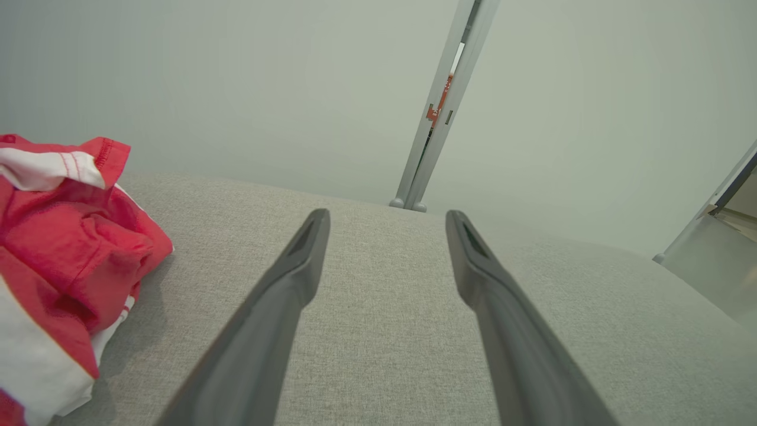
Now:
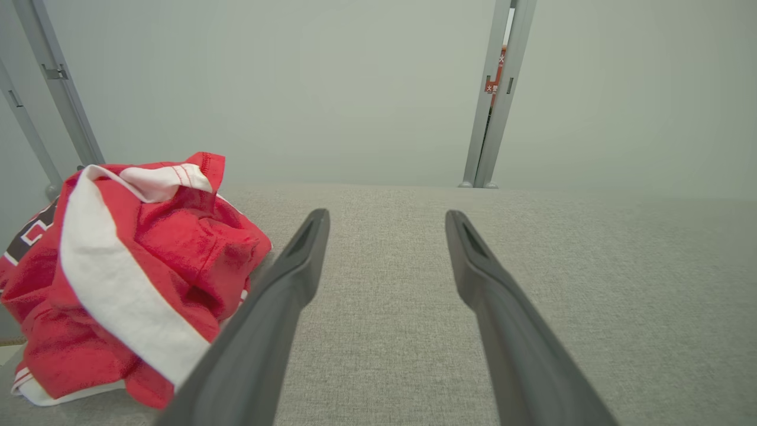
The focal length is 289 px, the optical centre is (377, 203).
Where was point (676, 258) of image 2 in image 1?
[557, 297]
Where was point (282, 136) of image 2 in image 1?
[215, 122]
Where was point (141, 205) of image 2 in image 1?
[13, 192]
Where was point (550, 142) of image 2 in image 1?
[476, 174]
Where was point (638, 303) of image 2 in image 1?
hidden
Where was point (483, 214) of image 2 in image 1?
[404, 237]
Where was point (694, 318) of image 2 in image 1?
hidden
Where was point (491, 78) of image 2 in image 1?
[433, 106]
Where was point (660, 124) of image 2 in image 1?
[567, 174]
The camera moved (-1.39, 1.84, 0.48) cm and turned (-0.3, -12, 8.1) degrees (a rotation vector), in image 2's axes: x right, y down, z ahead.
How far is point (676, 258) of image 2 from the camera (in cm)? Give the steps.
In image 1: (557, 297)
Lens distortion: too large to triangulate
Depth ≈ 30.0 cm
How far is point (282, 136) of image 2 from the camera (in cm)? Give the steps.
In image 1: (215, 122)
Lens distortion: small
Corrected for the turn = (215, 122) rotated by (0.3, 12, -8.1) degrees = (278, 145)
Disparity in y = 145 - 136 = 9 px, too small to triangulate
Depth ≈ 70.5 cm
